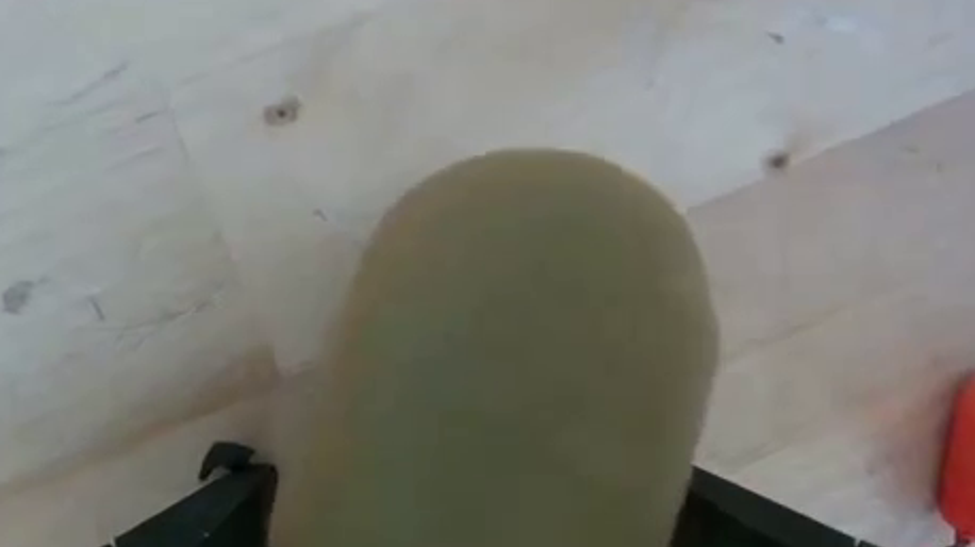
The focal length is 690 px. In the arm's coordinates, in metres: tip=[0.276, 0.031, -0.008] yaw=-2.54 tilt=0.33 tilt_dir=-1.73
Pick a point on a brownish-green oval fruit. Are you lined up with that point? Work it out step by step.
Brownish-green oval fruit: pixel (494, 428)
Going straight down, the gripper lands at: (452, 478)
Offset right in the image ≈ -0.005 m (as if seen from straight overhead; perspective puts the point's pixel right of the landing spot)
Offset up in the image ≈ 0.014 m
Image right, in the arm's axes = (cos(yaw), sin(yaw)) = (cos(-2.54), sin(-2.54)) = (-0.824, -0.566)
Image up, in the arm's axes = (-sin(yaw), cos(yaw)) = (0.566, -0.824)
Move = offset right × image right + offset up × image up = -0.005 × (-0.824, -0.566) + 0.014 × (0.566, -0.824) = (0.012, -0.009) m
Target = tip + move = (0.276, 0.031) + (0.012, -0.009) = (0.288, 0.022) m
Distance to move = √(0.012² + (-0.009)²) = 0.015 m
Lined up (within 0.02 m)? 0.015 < 0.02, so yes
